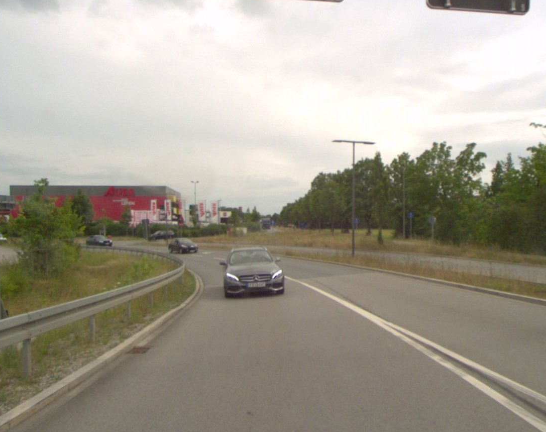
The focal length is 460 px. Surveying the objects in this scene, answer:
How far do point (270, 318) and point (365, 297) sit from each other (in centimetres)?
374

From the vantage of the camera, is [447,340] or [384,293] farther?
[384,293]

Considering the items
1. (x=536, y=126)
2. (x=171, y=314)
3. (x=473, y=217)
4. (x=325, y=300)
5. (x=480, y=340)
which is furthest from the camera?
(x=473, y=217)

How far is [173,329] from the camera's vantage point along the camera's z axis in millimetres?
9533

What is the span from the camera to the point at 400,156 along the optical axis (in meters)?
51.7

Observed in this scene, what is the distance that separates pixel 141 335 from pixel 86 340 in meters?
0.99

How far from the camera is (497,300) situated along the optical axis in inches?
420

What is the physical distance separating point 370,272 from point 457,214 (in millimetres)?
18829

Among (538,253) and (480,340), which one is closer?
(480,340)

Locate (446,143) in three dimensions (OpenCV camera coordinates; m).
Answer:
(14.75, -5.97, 37.95)

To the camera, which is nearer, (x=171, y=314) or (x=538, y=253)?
(x=171, y=314)

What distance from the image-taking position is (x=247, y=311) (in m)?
11.3

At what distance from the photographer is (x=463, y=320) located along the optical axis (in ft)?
28.4

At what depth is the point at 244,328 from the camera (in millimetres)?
9173

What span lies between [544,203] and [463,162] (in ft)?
50.5

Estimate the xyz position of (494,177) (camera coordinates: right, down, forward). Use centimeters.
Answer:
(3027, -507, 6068)

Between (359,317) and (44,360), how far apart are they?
19.8 ft

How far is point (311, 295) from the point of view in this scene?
13939 mm

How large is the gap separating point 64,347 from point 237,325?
3.30m

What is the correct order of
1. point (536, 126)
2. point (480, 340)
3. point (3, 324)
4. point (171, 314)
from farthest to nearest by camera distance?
point (536, 126)
point (171, 314)
point (3, 324)
point (480, 340)

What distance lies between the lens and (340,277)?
18936 mm

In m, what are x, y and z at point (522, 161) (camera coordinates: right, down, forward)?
(18.23, -3.88, 32.32)

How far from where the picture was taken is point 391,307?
1075 cm
